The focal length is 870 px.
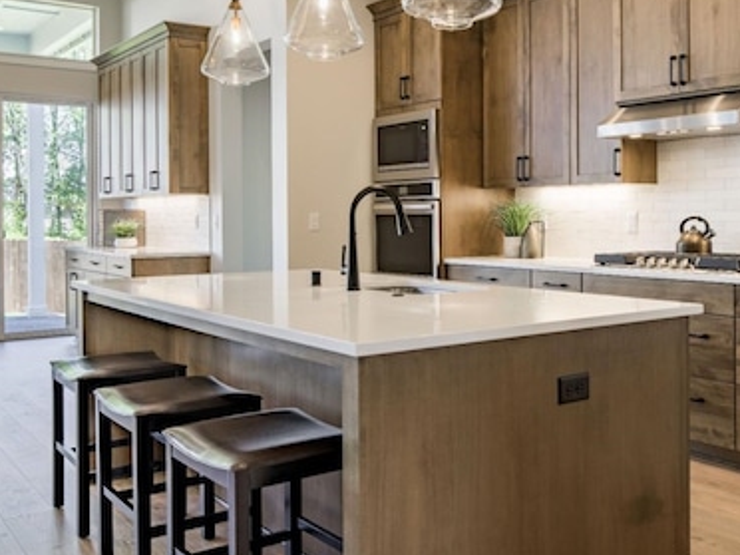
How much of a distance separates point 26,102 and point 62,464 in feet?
19.6

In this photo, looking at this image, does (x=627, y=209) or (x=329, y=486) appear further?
(x=627, y=209)

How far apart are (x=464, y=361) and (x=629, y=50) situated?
3.07m

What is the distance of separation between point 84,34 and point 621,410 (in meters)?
8.11

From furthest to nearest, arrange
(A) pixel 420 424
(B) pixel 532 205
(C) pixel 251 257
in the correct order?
(C) pixel 251 257 → (B) pixel 532 205 → (A) pixel 420 424

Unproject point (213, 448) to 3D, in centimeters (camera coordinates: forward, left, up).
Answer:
(222, 38, -42)

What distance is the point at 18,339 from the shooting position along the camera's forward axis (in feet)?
28.9

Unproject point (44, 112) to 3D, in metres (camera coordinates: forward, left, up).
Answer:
(8.83, 3.10, 1.59)

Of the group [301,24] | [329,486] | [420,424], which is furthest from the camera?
[301,24]

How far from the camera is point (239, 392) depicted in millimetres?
2927

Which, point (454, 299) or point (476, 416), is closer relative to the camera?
point (476, 416)

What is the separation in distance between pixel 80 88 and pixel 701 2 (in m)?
6.49

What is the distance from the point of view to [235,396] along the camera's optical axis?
289cm

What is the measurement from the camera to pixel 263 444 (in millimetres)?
2221

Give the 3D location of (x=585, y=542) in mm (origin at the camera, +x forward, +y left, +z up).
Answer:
(2345, -591, -726)

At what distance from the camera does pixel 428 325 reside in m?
2.20

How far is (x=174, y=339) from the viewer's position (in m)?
3.96

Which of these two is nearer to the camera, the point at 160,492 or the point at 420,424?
the point at 420,424

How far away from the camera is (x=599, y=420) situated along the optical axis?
236 centimetres

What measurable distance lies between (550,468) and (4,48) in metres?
7.94

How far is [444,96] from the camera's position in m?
5.56

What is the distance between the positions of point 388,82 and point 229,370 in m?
3.10

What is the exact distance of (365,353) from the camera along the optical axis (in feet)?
6.32
